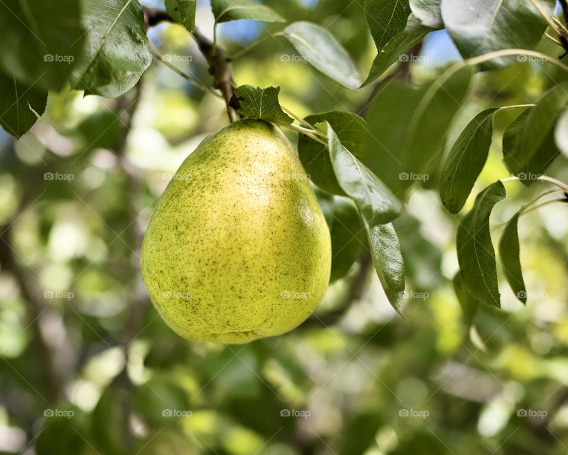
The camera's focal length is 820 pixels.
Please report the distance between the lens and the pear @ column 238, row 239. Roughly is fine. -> ~330 mm.
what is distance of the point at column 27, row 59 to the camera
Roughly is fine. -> ~278 mm.
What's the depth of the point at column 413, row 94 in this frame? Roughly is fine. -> ~317 mm.
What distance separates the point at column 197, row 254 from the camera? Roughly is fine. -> ~330 mm.
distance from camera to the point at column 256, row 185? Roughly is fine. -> ~343 mm.
